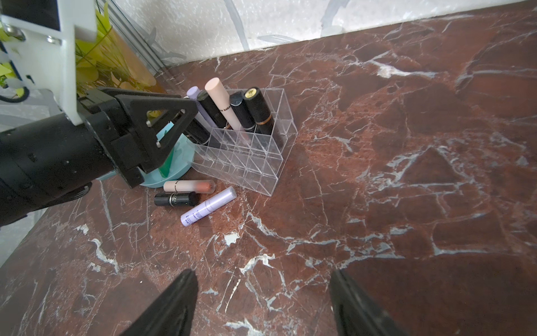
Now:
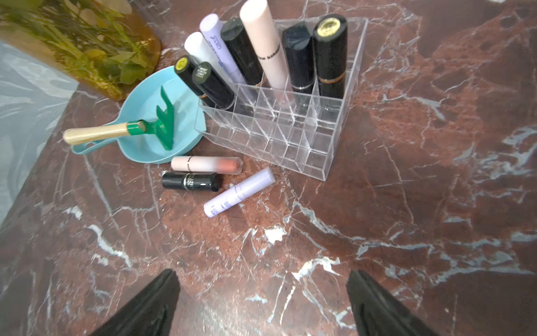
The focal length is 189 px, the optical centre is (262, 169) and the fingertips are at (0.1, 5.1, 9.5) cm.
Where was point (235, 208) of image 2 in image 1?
[205, 219]
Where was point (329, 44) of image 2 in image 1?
[251, 101]
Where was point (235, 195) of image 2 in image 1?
[204, 207]
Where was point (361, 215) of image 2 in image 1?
[292, 220]
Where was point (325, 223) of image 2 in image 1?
[268, 228]
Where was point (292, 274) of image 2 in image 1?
[239, 269]
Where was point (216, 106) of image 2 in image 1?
[197, 143]
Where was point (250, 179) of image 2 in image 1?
[217, 195]
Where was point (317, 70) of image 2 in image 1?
[254, 117]
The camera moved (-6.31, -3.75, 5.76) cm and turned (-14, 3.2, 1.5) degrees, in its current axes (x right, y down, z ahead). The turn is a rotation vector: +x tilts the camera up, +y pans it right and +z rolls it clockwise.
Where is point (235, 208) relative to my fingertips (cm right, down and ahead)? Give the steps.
Match in image 1: (205, 219)
Lens distortion: small
Corrected for the turn = (205, 219) rotated by (14, -3.2, -1.5) degrees = (196, 174)
Parallax in x = 196 − 235 = -39 px
Pixels from centre = 196 − 262 = -66 px
Depth = (focal length × move right − pixels from centre × move ahead) ÷ parallax = (189 × (-6.31) − (-66) × 5.76) ÷ (-39) = (-1192.59 − (-380.16)) ÷ (-39) = -812.43 ÷ (-39) = 20.8 cm
Right of the camera ≈ -2.9 cm
Down from the camera ≈ 4.0 cm
Offset = (right, down, depth) − fingertips = (-2.9, 4.0, 20.8) − (0.1, 5.1, 9.5) = (-3.0, -1.1, 11.3) cm
Would closing now pinch that exact spot? no
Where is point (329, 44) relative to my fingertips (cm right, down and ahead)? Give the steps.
Match in image 1: (251, 101)
Lens distortion: small
Corrected for the turn = (251, 101) rotated by (14, -3.2, -1.5) degrees = (235, 42)
Parallax in x = 235 − 329 = -94 px
Pixels from centre = 235 − 262 = -27 px
Depth = (focal length × move right − pixels from centre × move ahead) ÷ parallax = (189 × (-6.31) − (-27) × 5.76) ÷ (-94) = (-1192.59 − (-155.52)) ÷ (-94) = -1037.07 ÷ (-94) = 11.0 cm
Right of the camera ≈ 3.9 cm
Down from the camera ≈ -6.8 cm
Offset = (right, down, depth) − fingertips = (3.9, -6.8, 11.0) − (0.1, 5.1, 9.5) = (3.8, -11.9, 1.5) cm
Would closing now pinch that exact spot? no
